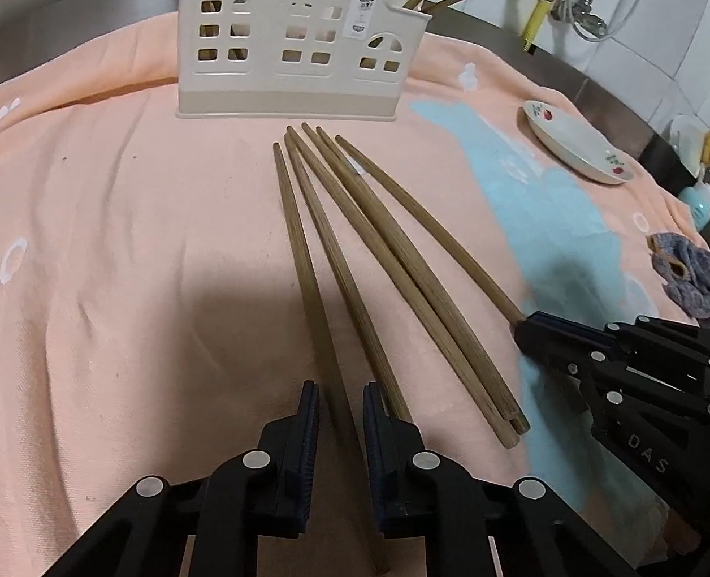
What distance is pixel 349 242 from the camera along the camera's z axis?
0.586 feet

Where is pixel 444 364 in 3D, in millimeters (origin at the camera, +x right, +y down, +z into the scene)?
(39, 33, 148)

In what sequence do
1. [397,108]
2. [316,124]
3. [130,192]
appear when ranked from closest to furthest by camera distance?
[130,192], [316,124], [397,108]

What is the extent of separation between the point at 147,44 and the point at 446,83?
35.5cm

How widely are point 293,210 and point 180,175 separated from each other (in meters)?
0.075

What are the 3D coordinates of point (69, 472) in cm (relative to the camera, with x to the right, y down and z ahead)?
(-10.1, 6.4, 7.9)

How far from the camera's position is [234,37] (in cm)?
18.7

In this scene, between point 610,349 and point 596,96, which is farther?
point 596,96

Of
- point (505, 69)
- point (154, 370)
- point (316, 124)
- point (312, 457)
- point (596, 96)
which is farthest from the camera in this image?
point (596, 96)

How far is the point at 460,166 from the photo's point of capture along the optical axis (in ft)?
0.881

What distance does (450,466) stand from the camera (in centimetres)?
7.3

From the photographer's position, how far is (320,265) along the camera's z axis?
0.165 metres

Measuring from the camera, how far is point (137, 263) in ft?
0.456

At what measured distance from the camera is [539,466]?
0.127m

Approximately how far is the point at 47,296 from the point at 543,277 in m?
0.282

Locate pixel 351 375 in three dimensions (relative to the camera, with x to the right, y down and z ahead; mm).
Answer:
(-1, 34, 134)

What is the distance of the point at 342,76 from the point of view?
23.8 centimetres

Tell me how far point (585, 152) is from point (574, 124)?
2.39 inches

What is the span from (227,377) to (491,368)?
113 mm

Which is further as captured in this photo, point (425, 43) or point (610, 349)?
point (425, 43)

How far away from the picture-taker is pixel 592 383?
114 mm

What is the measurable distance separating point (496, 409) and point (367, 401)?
68 mm
